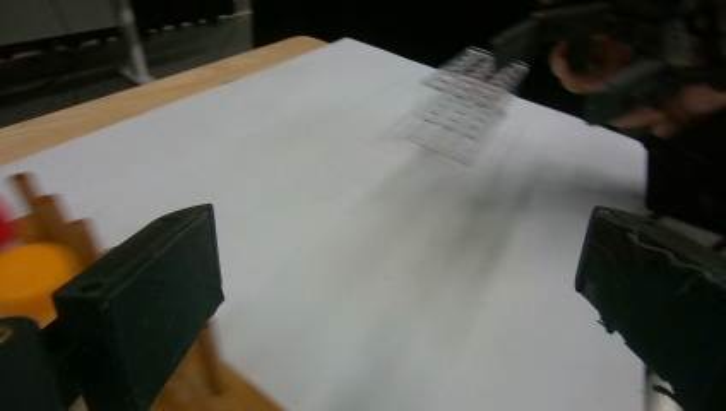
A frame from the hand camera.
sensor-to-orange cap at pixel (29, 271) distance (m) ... 0.149
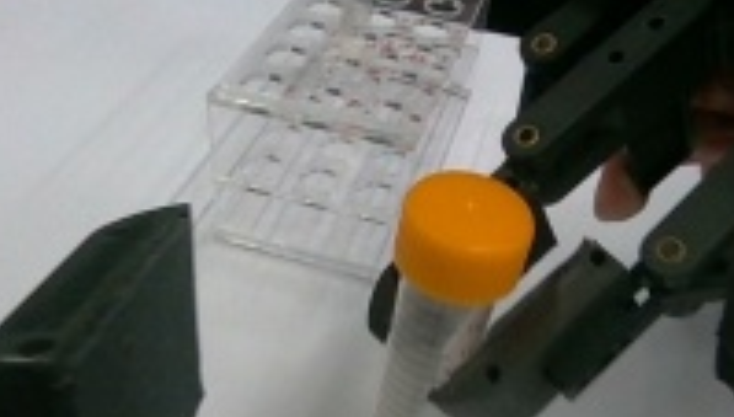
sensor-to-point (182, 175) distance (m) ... 0.371
